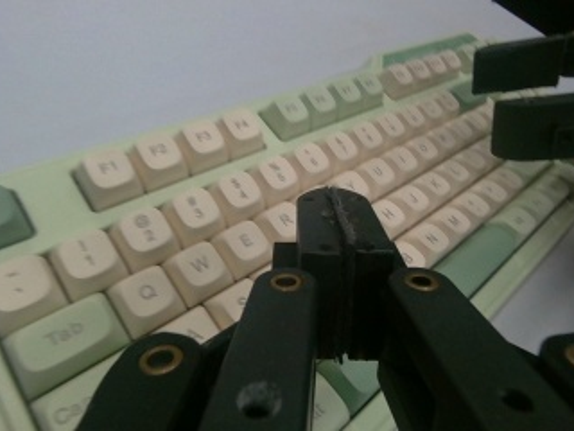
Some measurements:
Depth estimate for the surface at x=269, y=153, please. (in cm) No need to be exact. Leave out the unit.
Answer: 17
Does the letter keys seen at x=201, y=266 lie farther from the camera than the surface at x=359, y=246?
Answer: Yes
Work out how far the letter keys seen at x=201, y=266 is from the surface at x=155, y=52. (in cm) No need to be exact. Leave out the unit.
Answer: 17
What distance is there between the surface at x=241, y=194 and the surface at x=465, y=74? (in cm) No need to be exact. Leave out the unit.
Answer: 20
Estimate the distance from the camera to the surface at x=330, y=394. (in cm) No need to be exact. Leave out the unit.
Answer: 12
